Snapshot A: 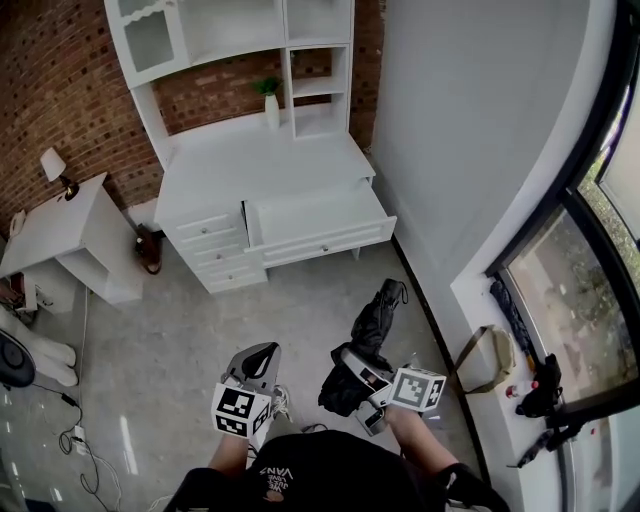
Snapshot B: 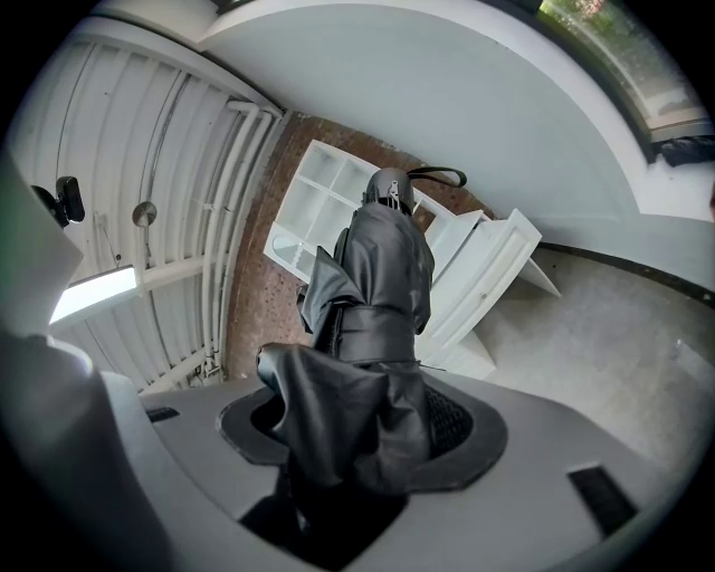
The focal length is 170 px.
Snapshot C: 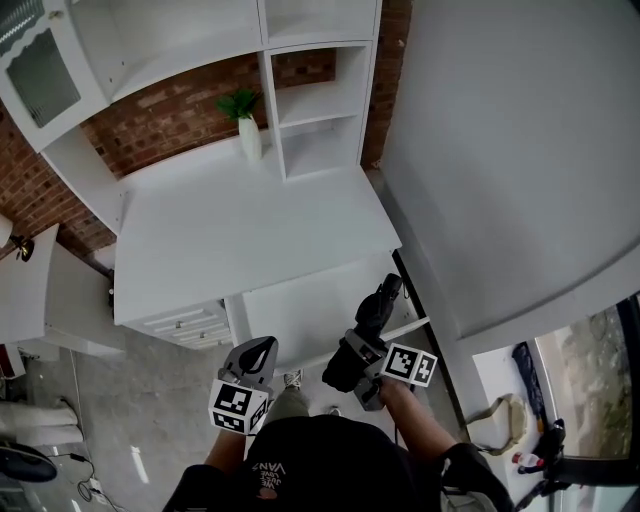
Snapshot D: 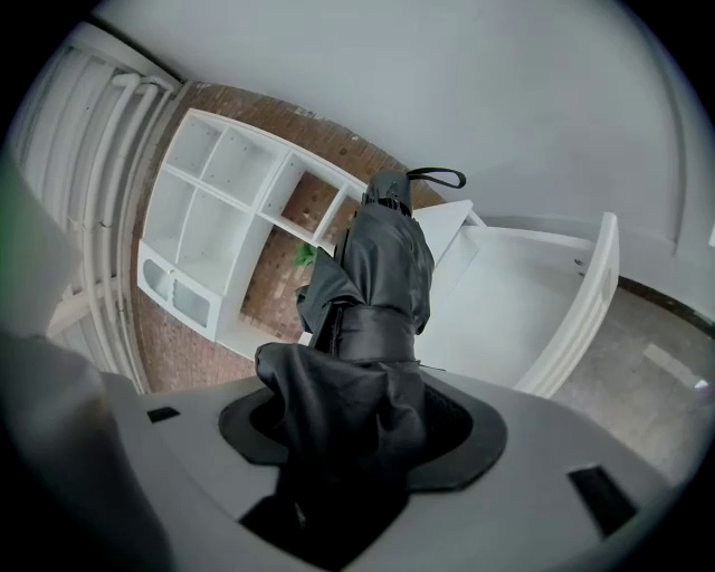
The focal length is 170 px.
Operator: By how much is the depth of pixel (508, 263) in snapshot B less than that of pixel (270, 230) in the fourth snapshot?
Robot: 0.411 m
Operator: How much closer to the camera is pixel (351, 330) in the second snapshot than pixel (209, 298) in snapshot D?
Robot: 0.551 m
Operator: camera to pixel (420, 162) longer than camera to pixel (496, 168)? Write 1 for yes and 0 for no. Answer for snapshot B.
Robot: 1
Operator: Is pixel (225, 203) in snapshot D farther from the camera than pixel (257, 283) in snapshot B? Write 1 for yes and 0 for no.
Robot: 0
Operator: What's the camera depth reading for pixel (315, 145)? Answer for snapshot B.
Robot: about 1.068 m
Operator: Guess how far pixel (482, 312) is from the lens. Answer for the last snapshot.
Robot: about 0.291 m
